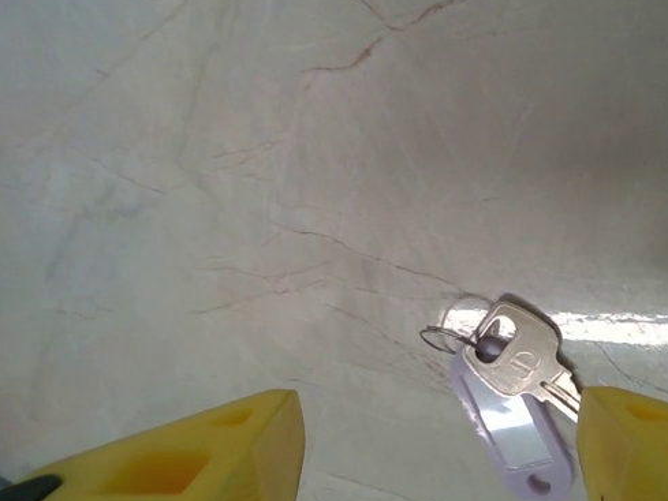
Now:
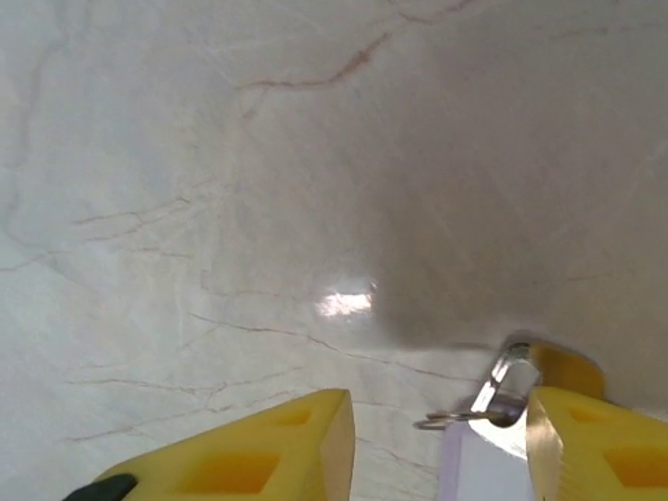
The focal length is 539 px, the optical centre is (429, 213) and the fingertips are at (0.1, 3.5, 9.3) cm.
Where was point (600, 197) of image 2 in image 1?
[498, 141]
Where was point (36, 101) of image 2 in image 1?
[201, 81]
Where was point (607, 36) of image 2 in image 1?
[495, 37]
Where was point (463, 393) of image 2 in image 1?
[425, 285]
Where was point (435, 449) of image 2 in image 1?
[410, 331]
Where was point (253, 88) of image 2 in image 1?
[310, 71]
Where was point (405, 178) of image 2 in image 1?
[389, 128]
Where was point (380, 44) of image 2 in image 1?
[376, 44]
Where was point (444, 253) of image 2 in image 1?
[411, 180]
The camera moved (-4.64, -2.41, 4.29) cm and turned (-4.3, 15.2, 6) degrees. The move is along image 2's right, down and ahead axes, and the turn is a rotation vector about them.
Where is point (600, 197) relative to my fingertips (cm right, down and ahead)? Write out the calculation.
In image 1: (498, 141)
Lens distortion: small
Corrected for the turn = (498, 141) rotated by (4.3, -15.2, -6) degrees = (344, 99)
Disparity in x = 344 - 600 = -256 px
Pixels from centre = 344 - 429 = -85 px
Depth = (focal length * move right - pixels from centre * move ahead) / disparity = (539 * (-4.64) - (-85) * 4.29) / (-256) = (-2500.96 - (-364.65)) / (-256) = -2136.31 / (-256) = 8.3 cm
Right of the camera = (x - centre x) * depth / focal length = (600 - 429) * 8.3 / 539 = 2.6 cm
Down from the camera = (y - centre y) * depth / focal length = (197 - 213) * 8.3 / 539 = -0.2 cm
Offset = (right, down, depth) - fingertips = (2.6, -0.2, 8.3) - (0.1, 3.5, 9.3) = (2.5, -3.7, -1.0) cm
Between the fingers? no
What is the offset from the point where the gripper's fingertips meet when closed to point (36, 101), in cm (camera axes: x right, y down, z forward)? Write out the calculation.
In image 1: (201, 81)
Lens distortion: small
Corrected for the turn = (201, 81) rotated by (4.3, -15.2, -6) degrees = (-21, 48)
Disparity in x = -21 - 36 = -57 px
Pixels from centre = -21 - 429 = -450 px
Depth = (focal length * move right - pixels from centre * move ahead) / disparity = (539 * (-4.64) - (-450) * 4.29) / (-57) = (-2500.96 - (-1930.5)) / (-57) = -570.46 / (-57) = 10.0 cm
Right of the camera = (x - centre x) * depth / focal length = (36 - 429) * 10.0 / 539 = -7.3 cm
Down from the camera = (y - centre y) * depth / focal length = (101 - 213) * 10.0 / 539 = -2.1 cm
Offset = (right, down, depth) - fingertips = (-7.3, -2.1, 10.0) - (0.1, 3.5, 9.3) = (-7.4, -5.6, 0.7) cm
Between the fingers? no
